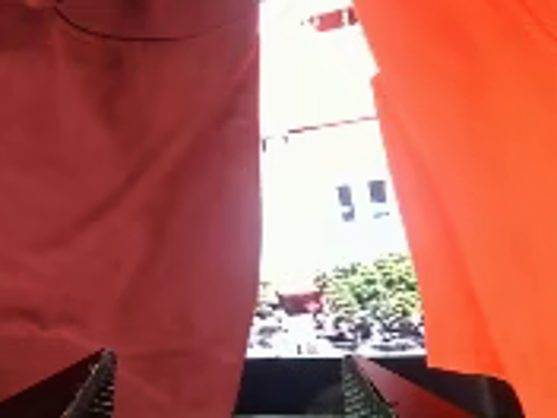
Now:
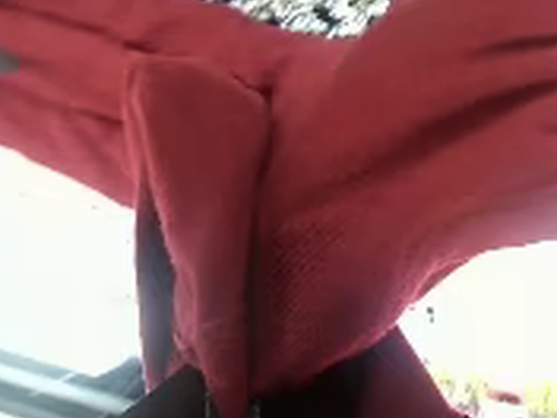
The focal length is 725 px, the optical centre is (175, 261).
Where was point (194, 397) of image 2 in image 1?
on the gripper
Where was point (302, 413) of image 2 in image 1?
on the gripper
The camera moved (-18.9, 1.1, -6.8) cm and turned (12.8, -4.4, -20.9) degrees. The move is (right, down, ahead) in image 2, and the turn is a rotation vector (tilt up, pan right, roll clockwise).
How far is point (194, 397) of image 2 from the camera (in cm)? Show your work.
Match in image 1: it moves with the camera, so can't triangulate
Depth by eye ~ 13.5 cm
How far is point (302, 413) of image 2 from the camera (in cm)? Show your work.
Match in image 1: it moves with the camera, so can't triangulate
Depth by eye ~ 12.6 cm
